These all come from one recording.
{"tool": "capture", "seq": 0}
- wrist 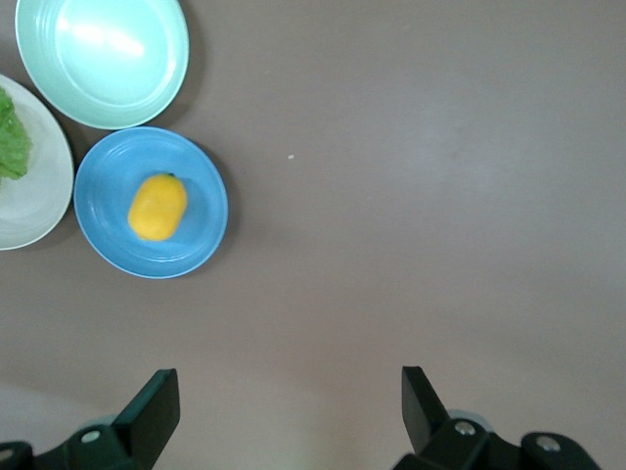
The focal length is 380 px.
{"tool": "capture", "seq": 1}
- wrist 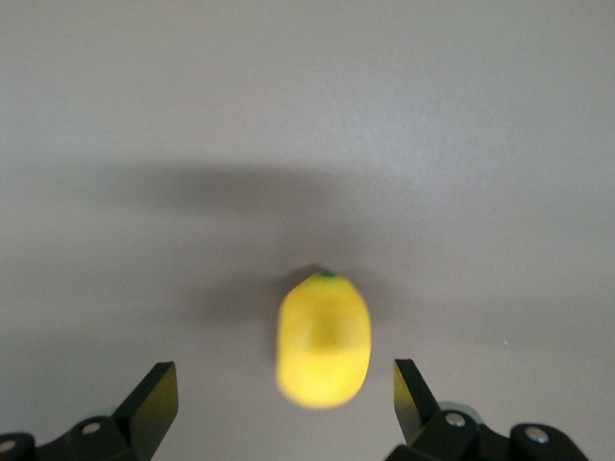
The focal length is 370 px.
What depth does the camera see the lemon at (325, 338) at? 20.4 cm
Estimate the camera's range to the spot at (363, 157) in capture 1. 23.8 cm
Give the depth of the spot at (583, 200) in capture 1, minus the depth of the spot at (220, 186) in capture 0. -23.7 cm
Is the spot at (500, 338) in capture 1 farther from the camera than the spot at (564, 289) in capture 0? nope
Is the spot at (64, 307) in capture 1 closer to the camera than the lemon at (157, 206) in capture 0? yep
